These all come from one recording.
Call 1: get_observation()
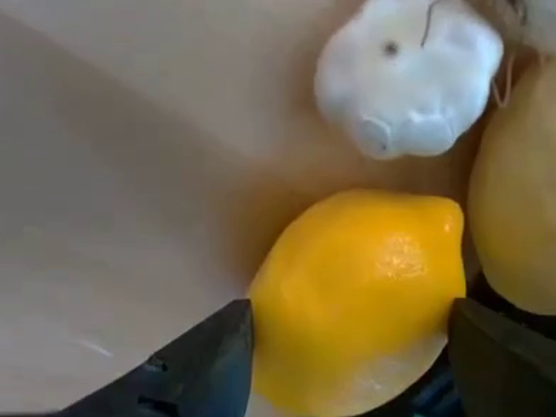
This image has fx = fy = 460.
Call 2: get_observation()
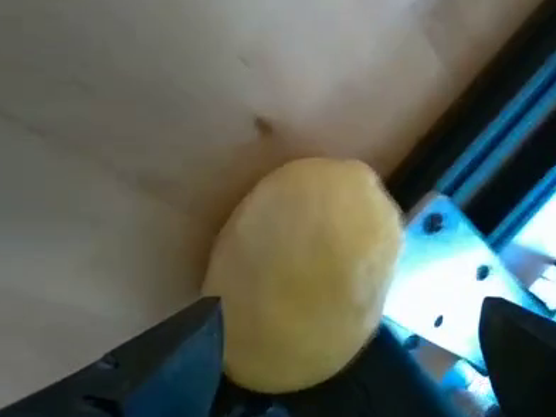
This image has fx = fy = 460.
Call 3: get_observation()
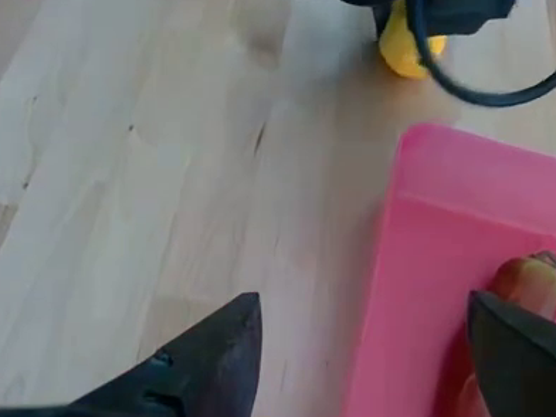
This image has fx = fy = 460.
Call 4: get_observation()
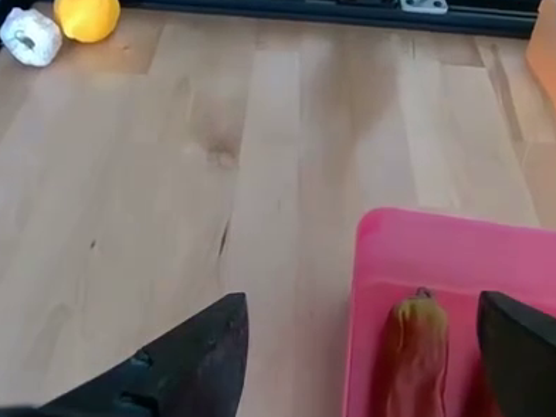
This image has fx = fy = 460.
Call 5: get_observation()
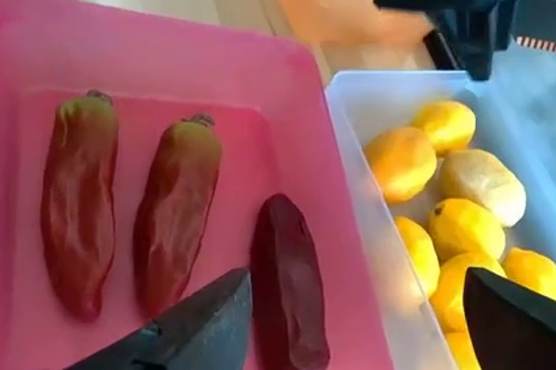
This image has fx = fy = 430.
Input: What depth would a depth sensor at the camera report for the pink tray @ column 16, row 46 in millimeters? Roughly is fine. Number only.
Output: 235
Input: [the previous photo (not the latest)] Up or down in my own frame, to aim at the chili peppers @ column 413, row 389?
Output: down
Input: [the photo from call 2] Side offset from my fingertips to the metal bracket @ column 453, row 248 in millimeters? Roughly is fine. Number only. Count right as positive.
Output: 43
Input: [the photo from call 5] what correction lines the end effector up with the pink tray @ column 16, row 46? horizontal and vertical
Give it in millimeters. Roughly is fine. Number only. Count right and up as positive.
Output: [-177, 61]
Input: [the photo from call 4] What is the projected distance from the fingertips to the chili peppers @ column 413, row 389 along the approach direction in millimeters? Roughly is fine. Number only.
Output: 102
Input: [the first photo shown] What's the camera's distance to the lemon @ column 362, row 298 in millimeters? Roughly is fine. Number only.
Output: 103
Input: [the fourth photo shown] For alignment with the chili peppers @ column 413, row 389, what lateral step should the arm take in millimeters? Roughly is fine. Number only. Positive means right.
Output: 40
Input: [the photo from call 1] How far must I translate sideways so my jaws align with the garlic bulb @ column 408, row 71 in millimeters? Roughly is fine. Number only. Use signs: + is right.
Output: 7
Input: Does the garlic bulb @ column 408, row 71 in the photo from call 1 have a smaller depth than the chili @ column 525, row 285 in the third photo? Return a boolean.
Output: true
